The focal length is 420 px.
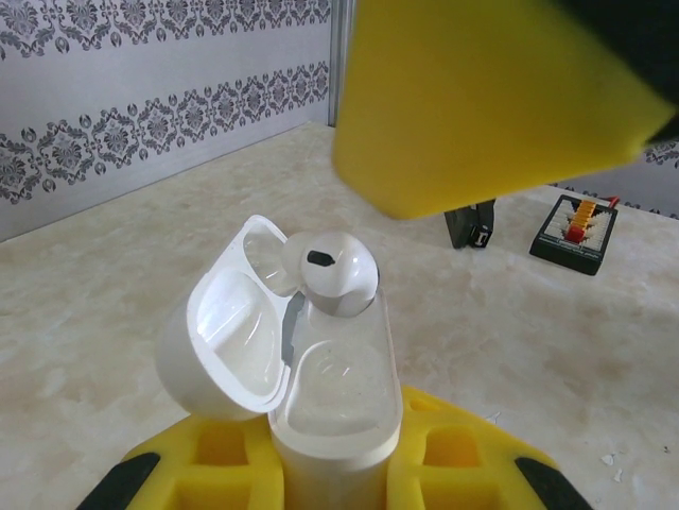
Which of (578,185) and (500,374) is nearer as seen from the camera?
(500,374)

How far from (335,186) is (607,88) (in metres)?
0.544

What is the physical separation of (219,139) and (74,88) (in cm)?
21.6

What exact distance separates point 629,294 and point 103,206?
1.918 ft

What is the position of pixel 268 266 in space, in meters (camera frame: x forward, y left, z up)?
(0.094, 0.014, -0.002)

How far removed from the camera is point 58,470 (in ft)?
0.806

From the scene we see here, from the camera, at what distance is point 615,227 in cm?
50.8

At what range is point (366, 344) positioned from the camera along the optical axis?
8.2cm

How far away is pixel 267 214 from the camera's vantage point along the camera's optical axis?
1.654ft

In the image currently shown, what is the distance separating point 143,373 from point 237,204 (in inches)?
10.44

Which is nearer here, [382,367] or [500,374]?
[382,367]

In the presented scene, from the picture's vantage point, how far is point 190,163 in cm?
60.3

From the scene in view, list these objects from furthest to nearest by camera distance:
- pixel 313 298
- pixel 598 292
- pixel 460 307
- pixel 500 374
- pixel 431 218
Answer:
pixel 431 218 > pixel 598 292 > pixel 460 307 > pixel 500 374 > pixel 313 298

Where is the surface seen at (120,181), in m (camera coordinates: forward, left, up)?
(0.523, 0.267, 0.097)

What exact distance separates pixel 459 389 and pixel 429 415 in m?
0.254

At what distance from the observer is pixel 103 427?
10.60 inches

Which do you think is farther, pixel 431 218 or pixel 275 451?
pixel 431 218

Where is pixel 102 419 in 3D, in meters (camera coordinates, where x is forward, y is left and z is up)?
(0.274, 0.153, -0.106)

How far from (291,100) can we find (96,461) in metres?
0.632

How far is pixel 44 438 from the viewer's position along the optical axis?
261mm

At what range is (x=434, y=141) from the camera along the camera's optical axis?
1.93 inches

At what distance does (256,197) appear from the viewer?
0.538 m

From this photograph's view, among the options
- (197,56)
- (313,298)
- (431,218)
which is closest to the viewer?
(313,298)
